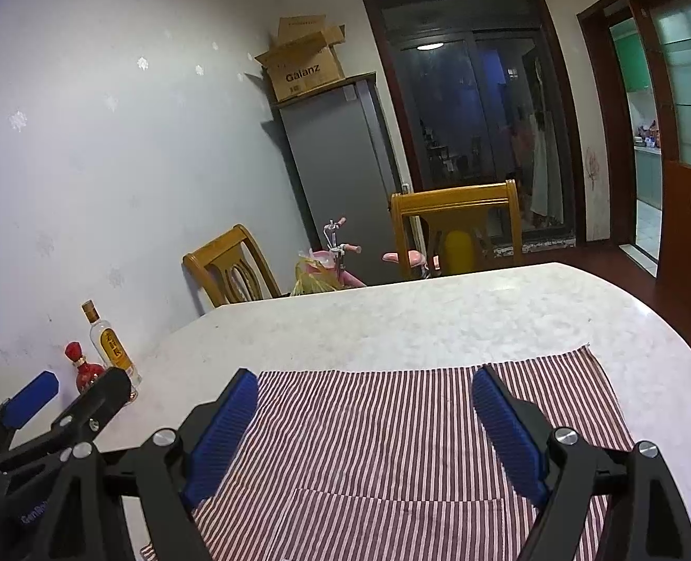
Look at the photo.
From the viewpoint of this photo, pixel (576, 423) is 30.6 centimeters away.
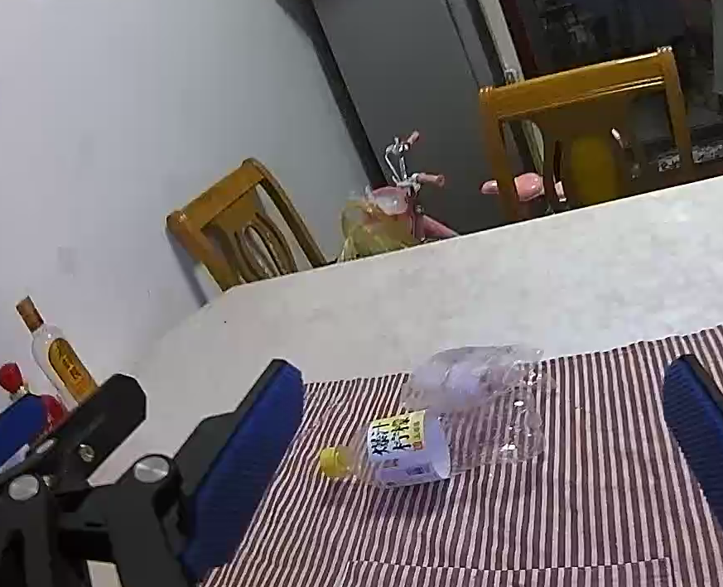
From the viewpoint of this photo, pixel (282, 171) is 163.4 centimeters away.
